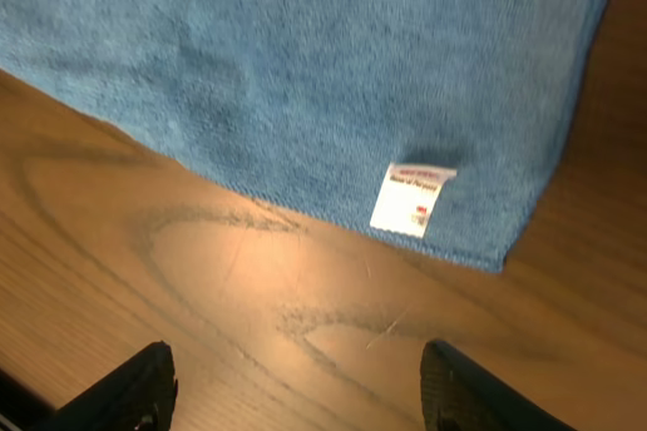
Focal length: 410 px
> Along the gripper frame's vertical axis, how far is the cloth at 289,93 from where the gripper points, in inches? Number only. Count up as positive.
2.0
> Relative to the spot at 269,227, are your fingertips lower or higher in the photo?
lower
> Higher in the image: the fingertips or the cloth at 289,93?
the cloth at 289,93
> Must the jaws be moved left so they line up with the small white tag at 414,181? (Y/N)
N
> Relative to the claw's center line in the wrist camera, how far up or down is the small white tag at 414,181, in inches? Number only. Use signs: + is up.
0.8
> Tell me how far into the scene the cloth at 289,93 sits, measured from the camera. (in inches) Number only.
6.5
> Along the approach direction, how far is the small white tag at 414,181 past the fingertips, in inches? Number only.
3.0
